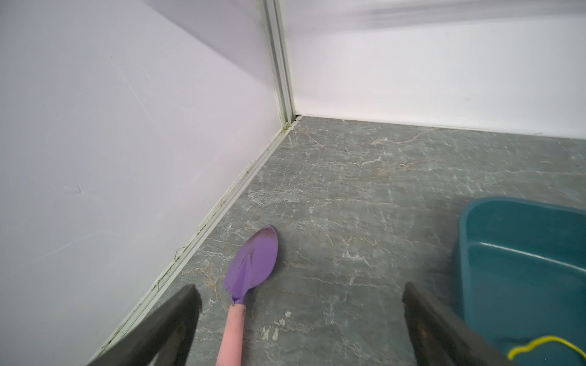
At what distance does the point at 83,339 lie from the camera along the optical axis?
0.25 meters

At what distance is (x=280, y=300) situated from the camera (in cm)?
24.1

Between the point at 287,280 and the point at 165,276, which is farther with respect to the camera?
the point at 165,276

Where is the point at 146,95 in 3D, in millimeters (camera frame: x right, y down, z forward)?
(-201, -105, 274)

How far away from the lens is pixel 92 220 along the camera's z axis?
241 millimetres

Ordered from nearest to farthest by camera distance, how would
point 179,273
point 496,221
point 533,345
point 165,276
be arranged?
point 533,345
point 496,221
point 179,273
point 165,276

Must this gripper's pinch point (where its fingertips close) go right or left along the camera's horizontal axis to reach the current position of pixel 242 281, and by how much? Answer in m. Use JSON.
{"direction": "left", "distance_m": 0.062}

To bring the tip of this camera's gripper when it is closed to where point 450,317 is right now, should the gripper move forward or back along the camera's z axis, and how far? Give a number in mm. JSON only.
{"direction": "back", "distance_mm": 22}

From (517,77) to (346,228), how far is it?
0.39 metres

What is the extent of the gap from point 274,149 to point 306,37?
0.24m

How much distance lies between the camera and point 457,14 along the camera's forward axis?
343mm

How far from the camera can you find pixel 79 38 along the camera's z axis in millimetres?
207

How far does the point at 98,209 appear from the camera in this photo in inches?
9.64

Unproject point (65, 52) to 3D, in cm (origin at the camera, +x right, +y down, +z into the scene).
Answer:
(-22.6, -11.6, 20.1)

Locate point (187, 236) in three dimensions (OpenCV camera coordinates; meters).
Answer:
(-0.197, 0.095, 0.369)

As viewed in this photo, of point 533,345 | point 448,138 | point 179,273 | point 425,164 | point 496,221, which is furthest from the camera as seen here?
point 448,138

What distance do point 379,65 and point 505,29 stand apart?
19.1 centimetres

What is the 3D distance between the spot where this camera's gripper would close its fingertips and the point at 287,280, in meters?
0.17

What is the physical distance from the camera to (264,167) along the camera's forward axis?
41.8cm

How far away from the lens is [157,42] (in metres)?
0.27

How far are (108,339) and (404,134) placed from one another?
0.58 m

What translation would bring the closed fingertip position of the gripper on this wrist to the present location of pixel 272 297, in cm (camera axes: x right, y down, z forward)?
(-2.8, 7.9, 15.0)

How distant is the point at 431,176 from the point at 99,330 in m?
0.52

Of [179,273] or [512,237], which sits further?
[179,273]

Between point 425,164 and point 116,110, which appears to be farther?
point 425,164

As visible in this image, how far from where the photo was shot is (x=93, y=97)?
0.736ft

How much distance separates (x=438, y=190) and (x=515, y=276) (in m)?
0.13
